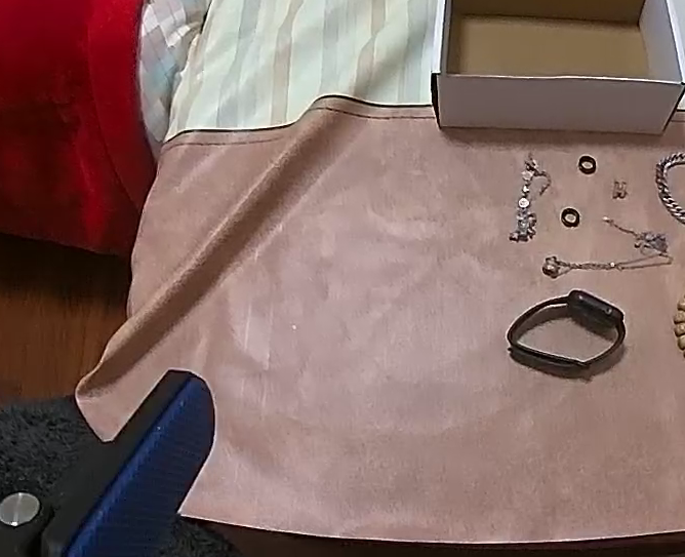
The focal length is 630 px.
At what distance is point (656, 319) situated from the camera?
391 mm

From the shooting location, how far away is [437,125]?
466mm

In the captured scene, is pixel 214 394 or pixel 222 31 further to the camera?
pixel 222 31

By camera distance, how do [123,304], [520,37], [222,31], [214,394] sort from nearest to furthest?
[214,394], [520,37], [222,31], [123,304]

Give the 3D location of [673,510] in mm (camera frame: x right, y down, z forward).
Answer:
(205, 160, 351)

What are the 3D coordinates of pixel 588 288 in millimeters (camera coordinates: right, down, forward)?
(166, 9, 407)

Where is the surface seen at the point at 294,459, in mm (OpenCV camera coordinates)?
(-35, 120, 409)

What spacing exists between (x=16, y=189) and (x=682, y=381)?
0.701 meters

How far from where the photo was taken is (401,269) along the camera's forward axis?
43.6cm

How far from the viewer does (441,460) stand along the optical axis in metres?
0.393

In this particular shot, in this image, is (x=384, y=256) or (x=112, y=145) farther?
(x=112, y=145)

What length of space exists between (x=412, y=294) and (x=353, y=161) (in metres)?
0.113

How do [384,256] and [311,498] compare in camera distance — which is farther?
[384,256]

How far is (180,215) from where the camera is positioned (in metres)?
0.477

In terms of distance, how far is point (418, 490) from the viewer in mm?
390

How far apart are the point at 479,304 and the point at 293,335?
0.423 ft

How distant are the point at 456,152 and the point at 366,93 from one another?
0.282 feet

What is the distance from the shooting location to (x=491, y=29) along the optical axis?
48.4 cm

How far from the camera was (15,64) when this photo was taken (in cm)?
52.7

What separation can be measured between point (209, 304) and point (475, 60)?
0.926ft

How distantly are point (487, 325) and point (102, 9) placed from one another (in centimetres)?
42.7

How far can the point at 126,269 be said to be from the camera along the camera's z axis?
971 millimetres

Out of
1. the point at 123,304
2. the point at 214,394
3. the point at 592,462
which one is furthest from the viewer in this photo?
the point at 123,304
